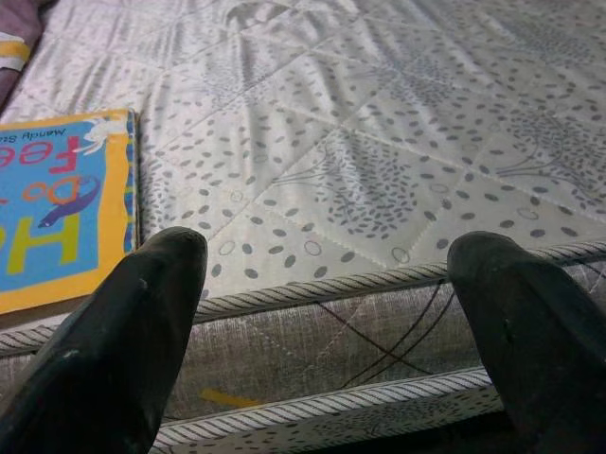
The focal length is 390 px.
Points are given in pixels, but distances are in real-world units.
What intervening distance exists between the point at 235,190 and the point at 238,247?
0.048 metres

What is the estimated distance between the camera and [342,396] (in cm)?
22.0

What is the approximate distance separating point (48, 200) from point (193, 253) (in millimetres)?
207

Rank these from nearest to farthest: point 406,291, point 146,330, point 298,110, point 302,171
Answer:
1. point 146,330
2. point 406,291
3. point 302,171
4. point 298,110

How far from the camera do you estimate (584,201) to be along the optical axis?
0.228 meters

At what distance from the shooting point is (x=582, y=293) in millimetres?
65

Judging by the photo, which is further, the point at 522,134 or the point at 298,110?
the point at 298,110

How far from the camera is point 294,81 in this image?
1.117ft

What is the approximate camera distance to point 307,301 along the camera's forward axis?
0.653 feet

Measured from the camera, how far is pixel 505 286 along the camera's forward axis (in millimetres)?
73

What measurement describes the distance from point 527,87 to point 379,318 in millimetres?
246

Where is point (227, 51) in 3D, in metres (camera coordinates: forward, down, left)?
(0.391, -0.180, 0.079)

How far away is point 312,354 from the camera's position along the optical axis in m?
0.203

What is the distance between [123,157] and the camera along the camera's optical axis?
0.278 m

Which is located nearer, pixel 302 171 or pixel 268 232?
pixel 268 232

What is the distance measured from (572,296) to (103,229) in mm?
235

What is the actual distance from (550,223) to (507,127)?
9.3 cm

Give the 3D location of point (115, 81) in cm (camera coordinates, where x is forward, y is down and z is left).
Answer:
(36.6, -14.0, 18.1)

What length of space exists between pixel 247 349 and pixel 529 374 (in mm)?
153

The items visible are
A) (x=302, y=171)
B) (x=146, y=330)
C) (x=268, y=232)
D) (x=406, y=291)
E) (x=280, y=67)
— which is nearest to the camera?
(x=146, y=330)

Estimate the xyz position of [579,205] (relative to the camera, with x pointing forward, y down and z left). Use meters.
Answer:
(0.226, -0.013, -0.161)

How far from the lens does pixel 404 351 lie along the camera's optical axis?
208 mm
